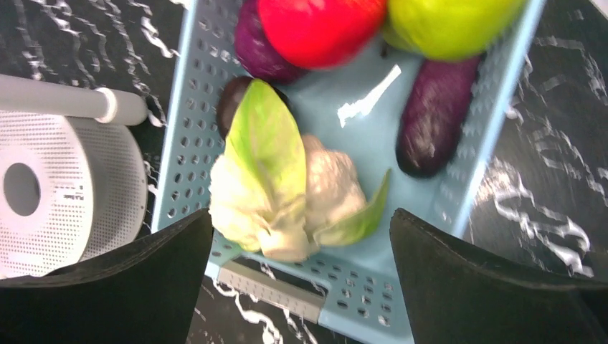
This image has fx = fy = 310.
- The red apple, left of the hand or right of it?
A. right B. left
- A.
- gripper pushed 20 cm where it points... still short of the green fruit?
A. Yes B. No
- B.
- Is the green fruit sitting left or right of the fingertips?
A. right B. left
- A.
